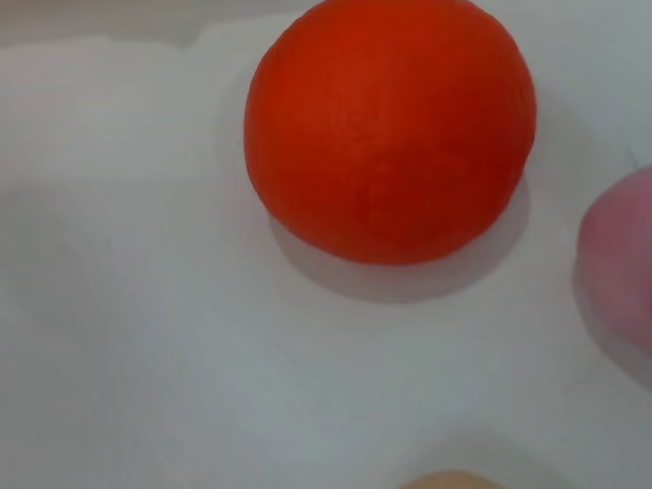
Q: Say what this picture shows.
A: A rounded red-orange object sits on a whitish surface, with part of a pink object at the right edge and a bit of something tan at the bottom.
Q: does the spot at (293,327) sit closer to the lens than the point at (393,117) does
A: no
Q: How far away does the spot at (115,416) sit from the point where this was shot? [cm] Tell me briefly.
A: Approximately 21.2 centimetres.
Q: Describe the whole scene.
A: A smooth, rounded red-orange object rests on a pale, whitish surface near the top of the view. Part of a rounded pink object shows at the right edge, and the top of something tan peeks in at the bottom. The image is a little blurry, with soft shadows around the objects.
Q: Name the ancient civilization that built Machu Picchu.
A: Machu Picchu was built by the Inca.
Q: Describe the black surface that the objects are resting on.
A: The surface isn't black; it is a plain whitish or pale grey.
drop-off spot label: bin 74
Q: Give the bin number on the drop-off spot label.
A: The drop-off spot is bin 74.
